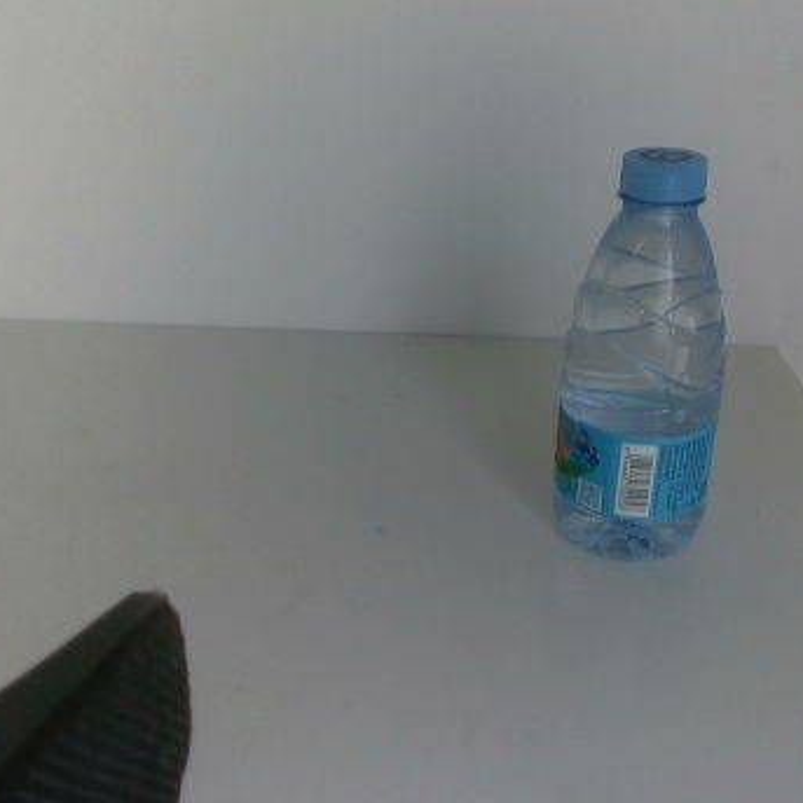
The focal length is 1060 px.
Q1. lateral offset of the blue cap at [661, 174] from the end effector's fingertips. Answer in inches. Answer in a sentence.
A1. Laterally, the blue cap at [661, 174] lies away from the gripper tips by 2.6 inches to the right.

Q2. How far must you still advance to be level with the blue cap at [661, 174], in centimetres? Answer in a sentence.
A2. Depth-wise, along the approach, the blue cap at [661, 174] lies in front of the fingers by 28.6 centimetres.

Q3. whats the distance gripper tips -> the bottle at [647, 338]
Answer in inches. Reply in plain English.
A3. Straight-line range from the fingertips to the bottle at [647, 338]: 11.7 inches.

